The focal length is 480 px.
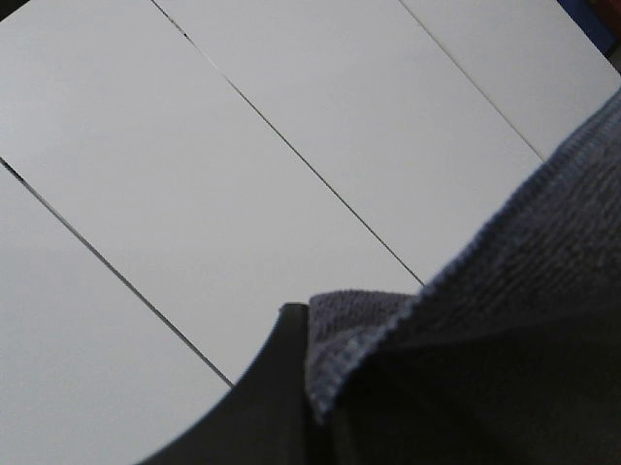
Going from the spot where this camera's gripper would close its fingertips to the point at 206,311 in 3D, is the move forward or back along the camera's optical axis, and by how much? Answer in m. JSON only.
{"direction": "forward", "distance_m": 0.702}

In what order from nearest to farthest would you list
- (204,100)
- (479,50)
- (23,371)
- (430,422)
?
(430,422) → (23,371) → (204,100) → (479,50)

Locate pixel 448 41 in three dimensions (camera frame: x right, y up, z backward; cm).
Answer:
(29.3, 35.6, -100.8)

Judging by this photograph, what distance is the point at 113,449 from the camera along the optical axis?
75.7 cm

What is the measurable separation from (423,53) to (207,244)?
0.585 meters

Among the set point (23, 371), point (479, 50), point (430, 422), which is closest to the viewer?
point (430, 422)

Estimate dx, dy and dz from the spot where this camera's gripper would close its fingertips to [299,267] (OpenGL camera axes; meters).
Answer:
(-0.017, -0.072, -0.754)

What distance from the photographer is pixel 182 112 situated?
0.857 metres

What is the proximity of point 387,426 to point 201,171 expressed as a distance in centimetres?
81.6

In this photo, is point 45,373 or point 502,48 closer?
point 45,373

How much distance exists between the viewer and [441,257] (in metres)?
0.946

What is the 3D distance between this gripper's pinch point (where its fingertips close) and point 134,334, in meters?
0.743

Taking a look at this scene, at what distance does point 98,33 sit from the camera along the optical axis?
0.838 metres

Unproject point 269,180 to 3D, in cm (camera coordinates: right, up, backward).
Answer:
(-7.3, 5.7, -88.1)

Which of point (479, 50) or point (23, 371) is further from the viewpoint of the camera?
point (479, 50)

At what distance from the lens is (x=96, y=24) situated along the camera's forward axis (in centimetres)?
83.9

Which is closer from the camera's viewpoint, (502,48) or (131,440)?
(131,440)

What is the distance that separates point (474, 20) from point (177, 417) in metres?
0.967

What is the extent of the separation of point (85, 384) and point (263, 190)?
0.425 meters

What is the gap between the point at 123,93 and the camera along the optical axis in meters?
0.836

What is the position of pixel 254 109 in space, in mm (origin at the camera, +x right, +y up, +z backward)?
(-101, 189, -893)

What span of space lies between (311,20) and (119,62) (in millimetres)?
367

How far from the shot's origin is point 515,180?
100.4cm

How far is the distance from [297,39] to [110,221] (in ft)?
1.585

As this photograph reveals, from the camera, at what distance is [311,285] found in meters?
0.877

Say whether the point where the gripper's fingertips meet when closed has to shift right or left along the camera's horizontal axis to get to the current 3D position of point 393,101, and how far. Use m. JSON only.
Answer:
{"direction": "right", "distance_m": 0.170}

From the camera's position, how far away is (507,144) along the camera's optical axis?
1.011 metres
